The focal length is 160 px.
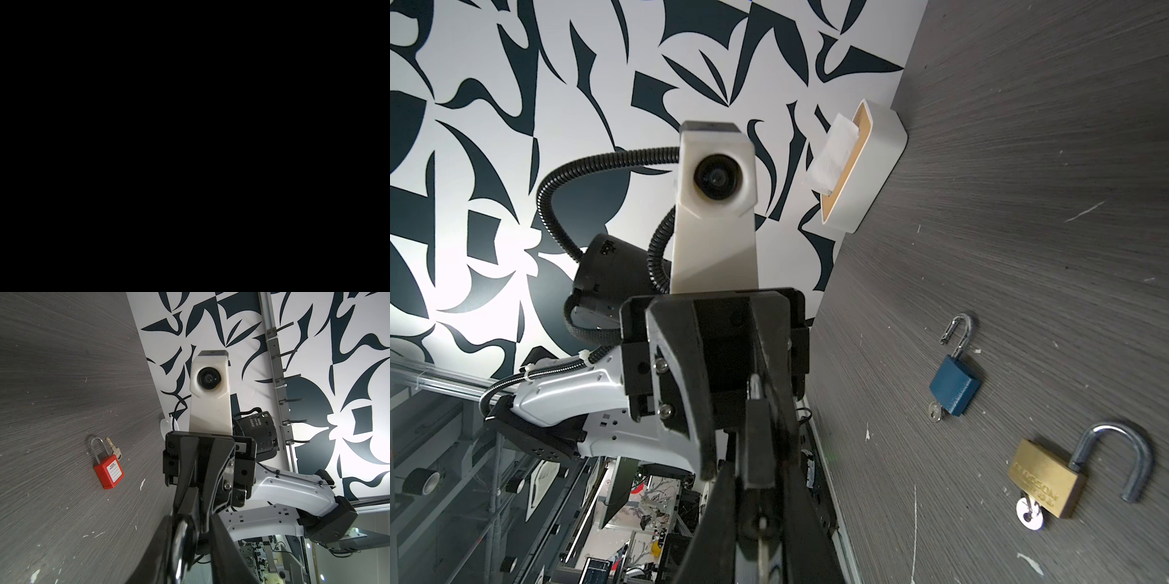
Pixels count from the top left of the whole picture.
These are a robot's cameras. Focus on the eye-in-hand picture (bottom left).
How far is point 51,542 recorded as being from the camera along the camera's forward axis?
0.654 feet

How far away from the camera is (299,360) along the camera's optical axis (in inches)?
22.92

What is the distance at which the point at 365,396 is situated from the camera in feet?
1.930

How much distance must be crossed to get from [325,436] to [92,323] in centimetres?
82.1

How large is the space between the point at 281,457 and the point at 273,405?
0.207m

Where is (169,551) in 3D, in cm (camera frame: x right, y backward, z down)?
(-1.1, -7.4, 4.7)

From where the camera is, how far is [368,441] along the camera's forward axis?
63.1cm

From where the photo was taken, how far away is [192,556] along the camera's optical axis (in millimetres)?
88

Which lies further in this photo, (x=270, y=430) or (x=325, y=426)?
(x=325, y=426)

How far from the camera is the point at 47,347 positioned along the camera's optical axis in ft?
0.776

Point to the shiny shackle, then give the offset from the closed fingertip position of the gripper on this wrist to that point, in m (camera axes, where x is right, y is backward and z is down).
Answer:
(182,535), offset (-0.002, 0.016, -0.004)

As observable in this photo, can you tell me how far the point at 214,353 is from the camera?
0.153m

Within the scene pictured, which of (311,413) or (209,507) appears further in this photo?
(311,413)

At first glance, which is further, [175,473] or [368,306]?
[368,306]

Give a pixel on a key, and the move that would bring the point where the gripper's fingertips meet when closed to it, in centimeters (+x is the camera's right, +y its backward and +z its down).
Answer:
[114,448], offset (-16.4, -24.0, -2.7)

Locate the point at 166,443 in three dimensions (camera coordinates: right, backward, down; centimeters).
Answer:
(-3.2, -18.0, 0.6)

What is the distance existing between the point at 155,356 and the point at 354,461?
0.878 meters

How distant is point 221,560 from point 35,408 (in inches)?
10.82

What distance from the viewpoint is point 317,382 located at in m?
0.595
